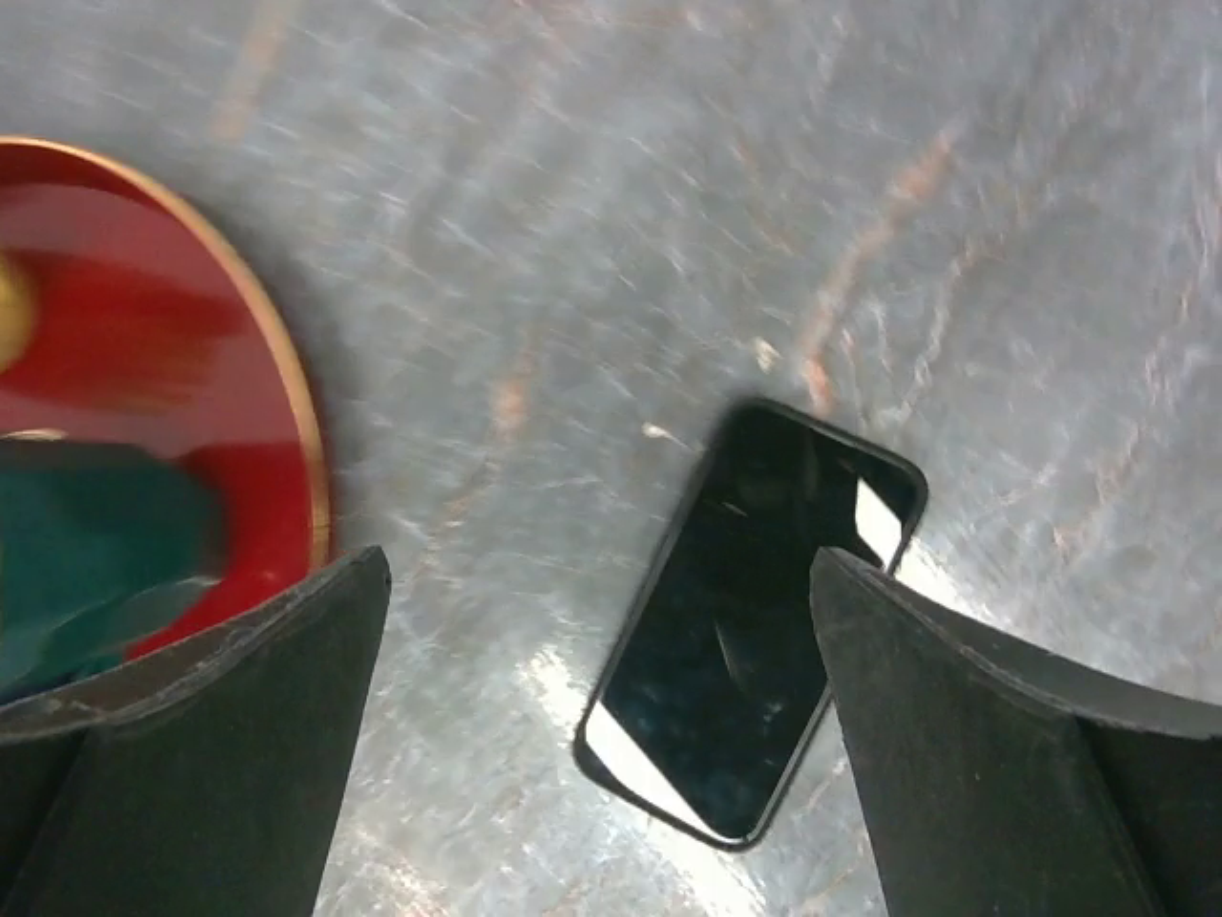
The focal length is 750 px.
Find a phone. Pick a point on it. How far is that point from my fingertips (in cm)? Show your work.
Where the fingertips would meet: at (598, 564), depth ≈ 14.9 cm
Phone: at (711, 696), depth ≈ 26.3 cm
Forward = object depth − fingertip depth = 26.3 − 14.9 = 11.4 cm
Right of the fingertips ≈ 3.8 cm
Down from the fingertips ≈ 6.3 cm
Total distance = √(forward² + right² + down²) = √(11.4² + 3.8² + 6.3²) = 13.6 cm
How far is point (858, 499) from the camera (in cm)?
25.3
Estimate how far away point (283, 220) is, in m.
0.300
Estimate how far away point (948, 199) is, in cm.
25.4
